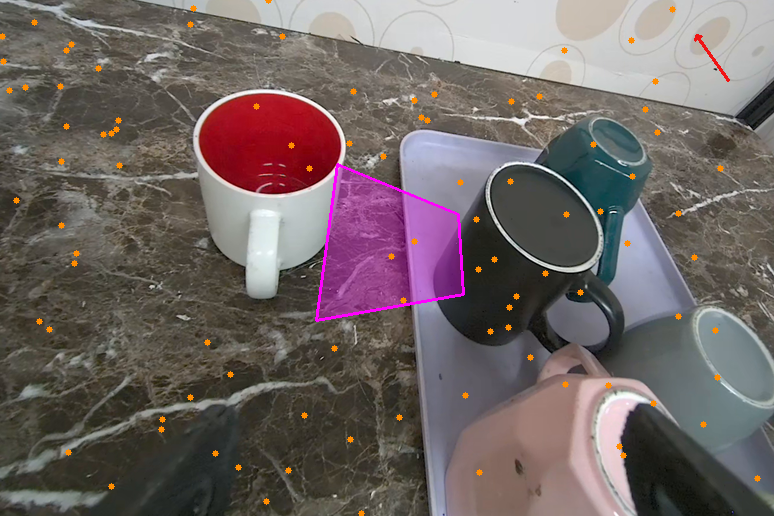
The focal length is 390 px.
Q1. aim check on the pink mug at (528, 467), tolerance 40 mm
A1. no

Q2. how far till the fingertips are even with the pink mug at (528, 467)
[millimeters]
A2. 33 mm.

